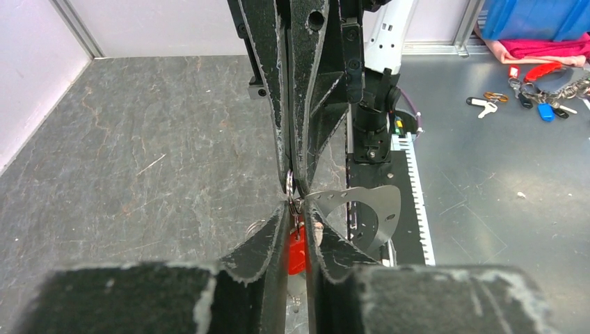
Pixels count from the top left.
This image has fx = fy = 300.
What's the distance to point (558, 134) from the camera position?
59 cm
Please estimate how far point (412, 97) lies from point (189, 177).
51 cm
What is the range offset of point (548, 77) behind point (74, 252)?
18 cm
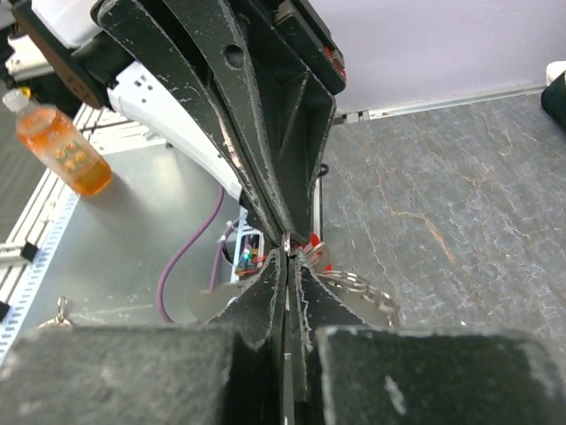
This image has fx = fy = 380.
What's the distance to point (431, 307) from the camera position?
45 cm
Please estimate how far point (427, 181) lies from point (292, 150).
44 cm
What is the range offset of point (488, 283) behind point (292, 150)?
27 cm
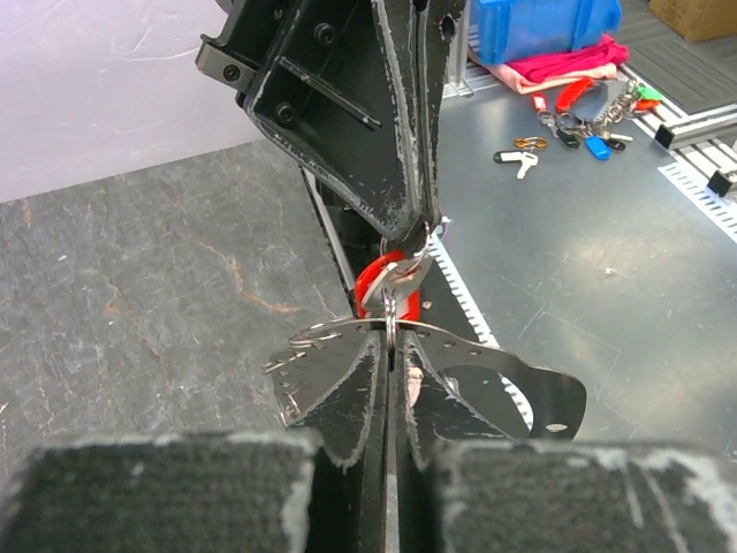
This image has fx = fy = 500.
What's the distance to point (659, 122) from the camera position?
74 cm
Please estimate how far point (221, 202) lies from point (61, 424).
33 cm
What is the range offset of point (221, 202) behind point (715, 432)?
26 cm
